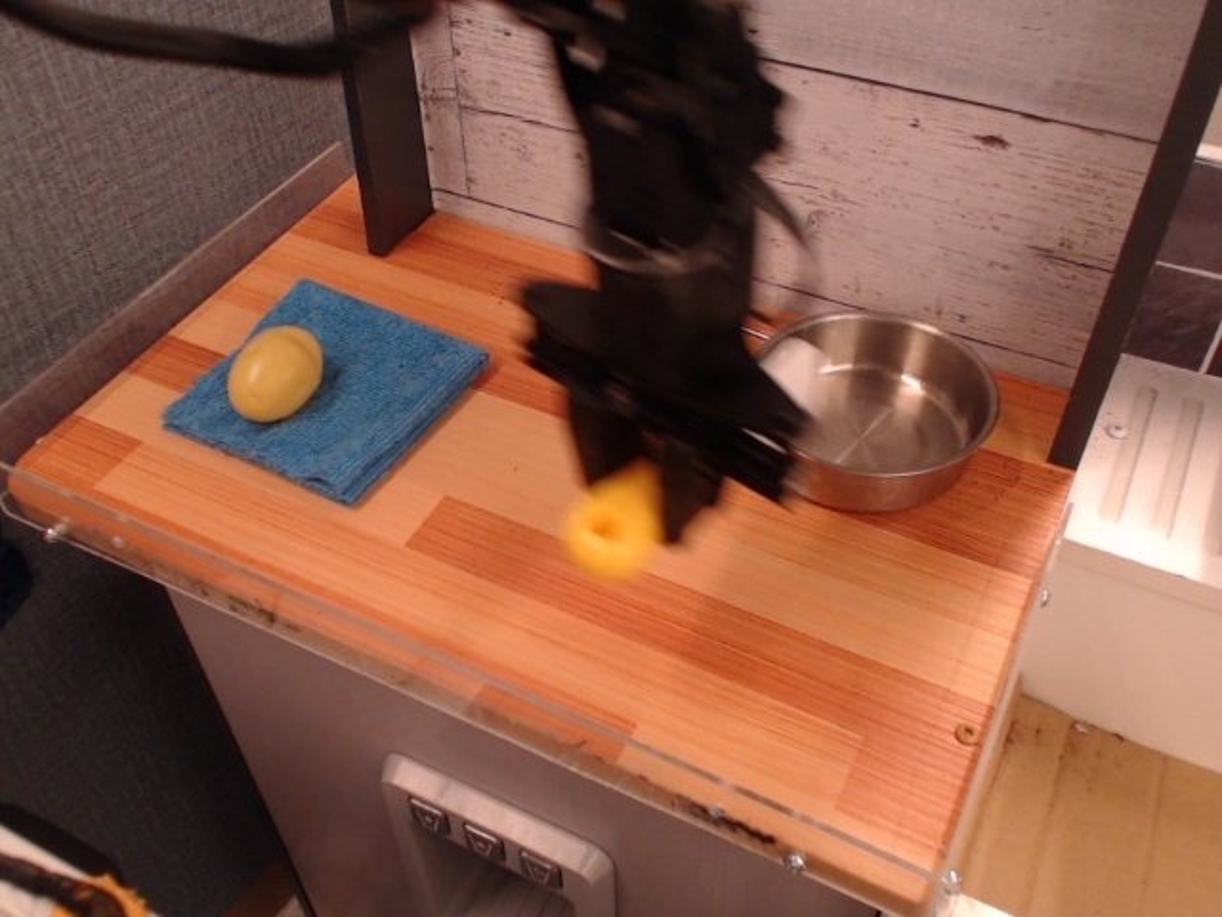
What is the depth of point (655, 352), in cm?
32.8
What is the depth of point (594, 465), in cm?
38.1
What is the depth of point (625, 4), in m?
0.22
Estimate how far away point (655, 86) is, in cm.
29.8
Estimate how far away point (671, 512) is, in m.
0.37
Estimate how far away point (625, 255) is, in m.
0.30
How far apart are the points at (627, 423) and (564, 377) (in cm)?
3.2
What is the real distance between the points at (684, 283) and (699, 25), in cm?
8.2
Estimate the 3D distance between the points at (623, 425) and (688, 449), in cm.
4.7
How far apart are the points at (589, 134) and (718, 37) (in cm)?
5.1
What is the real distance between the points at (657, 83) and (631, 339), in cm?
7.1
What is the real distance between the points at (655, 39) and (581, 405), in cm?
14.6
